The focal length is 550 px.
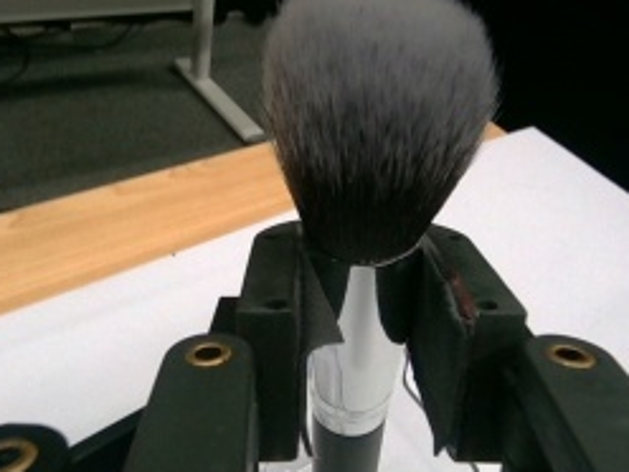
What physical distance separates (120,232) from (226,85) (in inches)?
61.27

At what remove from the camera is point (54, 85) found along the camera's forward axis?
1.636m

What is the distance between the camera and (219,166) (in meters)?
0.446

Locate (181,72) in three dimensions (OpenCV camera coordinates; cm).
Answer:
(-43.7, -53.6, 180.2)

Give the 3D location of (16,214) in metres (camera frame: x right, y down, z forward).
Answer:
(-0.201, -0.015, 0.366)

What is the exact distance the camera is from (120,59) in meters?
1.813

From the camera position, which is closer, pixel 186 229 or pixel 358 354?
pixel 358 354

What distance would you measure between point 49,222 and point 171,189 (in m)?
0.089

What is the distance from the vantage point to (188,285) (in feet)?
1.075

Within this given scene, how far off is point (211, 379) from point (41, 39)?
2070 mm

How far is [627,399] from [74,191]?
4.675 feet

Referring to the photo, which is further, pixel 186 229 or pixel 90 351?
pixel 186 229

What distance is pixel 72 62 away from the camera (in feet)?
5.730

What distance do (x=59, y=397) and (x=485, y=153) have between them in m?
0.394

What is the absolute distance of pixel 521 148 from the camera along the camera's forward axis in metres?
0.514

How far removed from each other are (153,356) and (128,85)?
1.604 meters

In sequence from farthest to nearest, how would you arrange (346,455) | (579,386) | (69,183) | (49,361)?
(69,183), (49,361), (346,455), (579,386)

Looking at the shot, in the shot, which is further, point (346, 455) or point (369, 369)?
point (346, 455)

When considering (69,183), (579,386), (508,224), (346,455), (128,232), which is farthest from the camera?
(69,183)

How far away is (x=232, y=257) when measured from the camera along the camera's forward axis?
35.0 cm

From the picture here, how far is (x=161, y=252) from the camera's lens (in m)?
0.369

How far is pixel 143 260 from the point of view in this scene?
0.361 metres

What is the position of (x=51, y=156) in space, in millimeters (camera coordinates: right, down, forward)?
(-679, -207, 1409)
